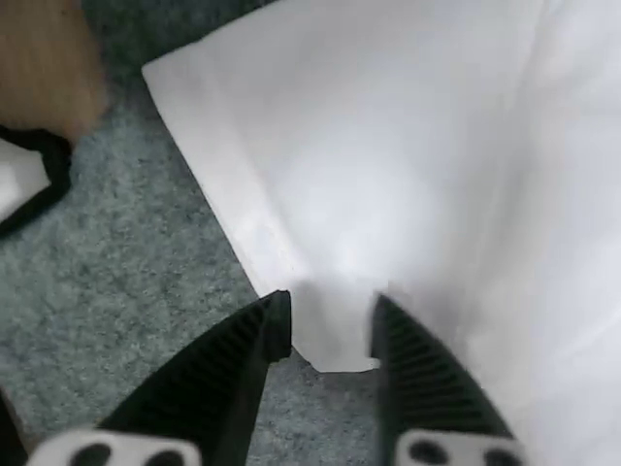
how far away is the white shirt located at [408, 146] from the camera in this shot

12.6 cm.

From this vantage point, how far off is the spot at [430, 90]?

12.0 cm.

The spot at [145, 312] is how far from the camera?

13.8 cm.

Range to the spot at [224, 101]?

11.8 cm.

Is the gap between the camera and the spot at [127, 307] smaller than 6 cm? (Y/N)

N.

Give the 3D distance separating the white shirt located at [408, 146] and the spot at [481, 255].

4.4 cm.

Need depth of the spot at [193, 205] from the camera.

12.7 cm.

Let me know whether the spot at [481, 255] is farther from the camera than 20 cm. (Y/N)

N.

